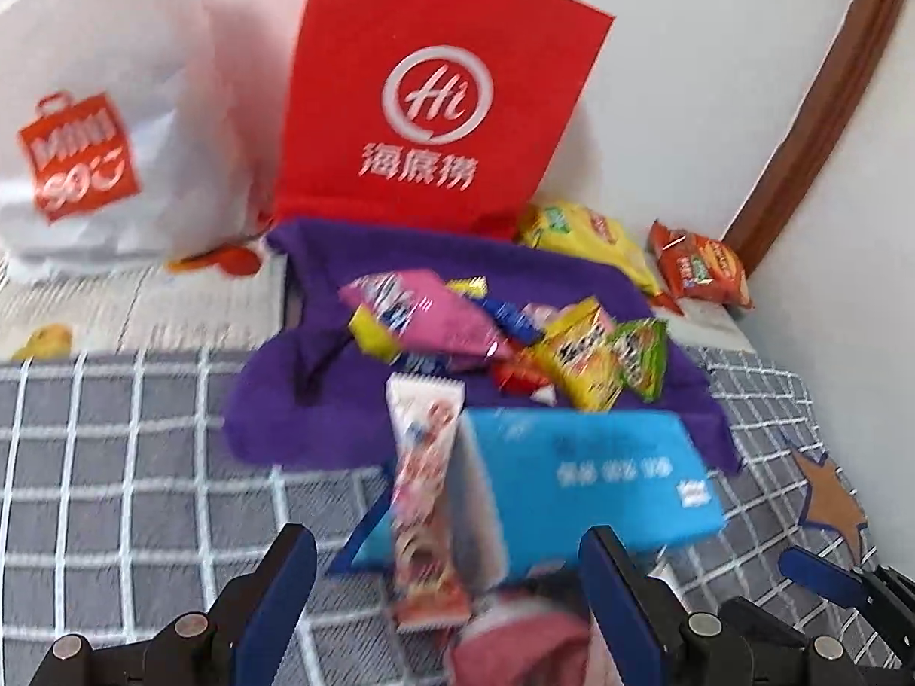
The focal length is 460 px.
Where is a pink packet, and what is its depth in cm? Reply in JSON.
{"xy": [428, 319], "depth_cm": 26.8}
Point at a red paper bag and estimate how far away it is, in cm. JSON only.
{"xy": [440, 74], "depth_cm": 28.0}
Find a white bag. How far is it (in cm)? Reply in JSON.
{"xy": [93, 145], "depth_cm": 20.4}
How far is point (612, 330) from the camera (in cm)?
35.0
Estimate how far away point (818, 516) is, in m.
0.34
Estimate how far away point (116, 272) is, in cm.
29.6
